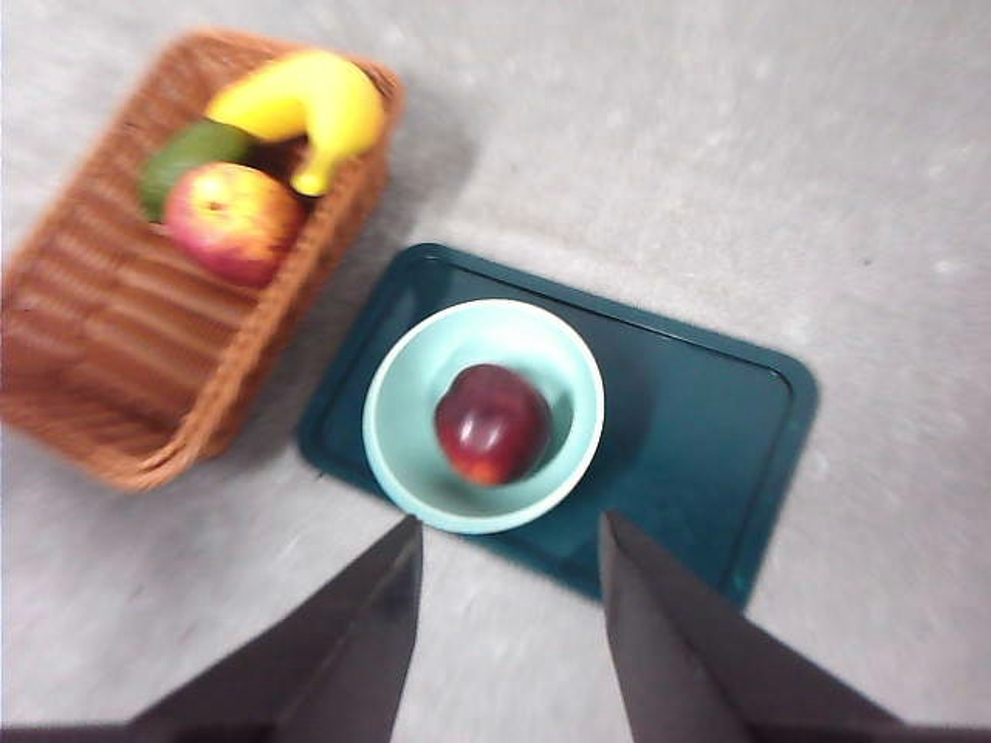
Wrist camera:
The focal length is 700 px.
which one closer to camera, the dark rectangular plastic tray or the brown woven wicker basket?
dark rectangular plastic tray
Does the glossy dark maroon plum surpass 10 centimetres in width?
no
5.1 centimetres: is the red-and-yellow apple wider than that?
yes
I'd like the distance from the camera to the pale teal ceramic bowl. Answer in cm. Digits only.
36.6
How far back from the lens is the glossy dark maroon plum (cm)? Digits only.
33.8
